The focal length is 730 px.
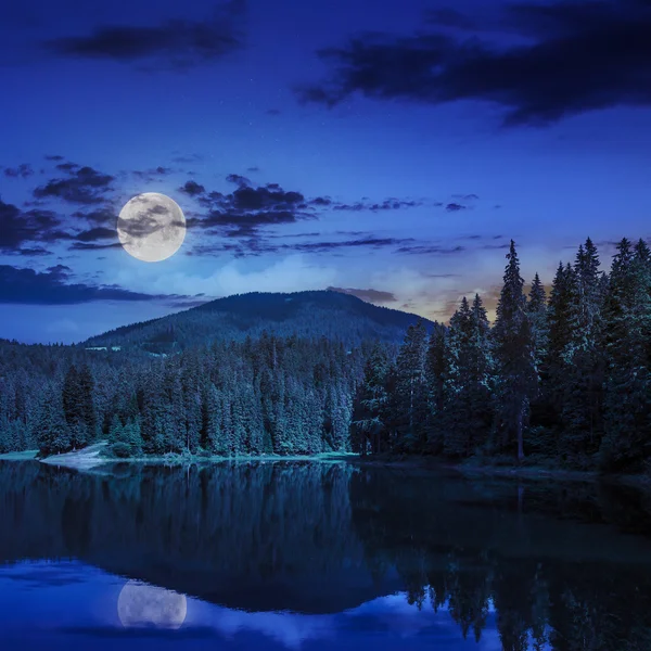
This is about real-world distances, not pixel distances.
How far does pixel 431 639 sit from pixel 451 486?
138 feet

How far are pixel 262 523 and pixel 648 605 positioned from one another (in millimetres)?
25491

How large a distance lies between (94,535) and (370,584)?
1936cm

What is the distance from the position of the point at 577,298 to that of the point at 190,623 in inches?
2468

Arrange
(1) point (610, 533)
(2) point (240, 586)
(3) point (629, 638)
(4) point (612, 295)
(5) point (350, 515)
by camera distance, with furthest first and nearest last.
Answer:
(4) point (612, 295)
(5) point (350, 515)
(1) point (610, 533)
(2) point (240, 586)
(3) point (629, 638)

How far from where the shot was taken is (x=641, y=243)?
244ft

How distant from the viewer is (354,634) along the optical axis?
21.5 metres

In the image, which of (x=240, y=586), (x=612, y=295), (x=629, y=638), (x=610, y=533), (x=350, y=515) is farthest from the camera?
(x=612, y=295)

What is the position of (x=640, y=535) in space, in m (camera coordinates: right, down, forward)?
(15.33, 10.21, 35.31)

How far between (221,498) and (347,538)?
78.1ft

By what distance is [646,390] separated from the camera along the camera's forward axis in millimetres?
55312

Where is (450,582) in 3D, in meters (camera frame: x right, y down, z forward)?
(4.72, 9.66, 27.33)

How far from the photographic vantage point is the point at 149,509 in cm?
5200

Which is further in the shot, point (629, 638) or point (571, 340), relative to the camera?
point (571, 340)

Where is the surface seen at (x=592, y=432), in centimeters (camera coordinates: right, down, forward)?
(2426, 969, 6588)

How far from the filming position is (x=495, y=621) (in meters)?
22.6

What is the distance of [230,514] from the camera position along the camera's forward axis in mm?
48719

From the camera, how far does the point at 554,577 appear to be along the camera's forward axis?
27438mm

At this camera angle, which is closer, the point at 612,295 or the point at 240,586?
the point at 240,586

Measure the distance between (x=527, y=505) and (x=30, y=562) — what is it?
3084cm

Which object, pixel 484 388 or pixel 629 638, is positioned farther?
pixel 484 388

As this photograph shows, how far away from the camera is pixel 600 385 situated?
65625 millimetres

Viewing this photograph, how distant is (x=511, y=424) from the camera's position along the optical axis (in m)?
73.0
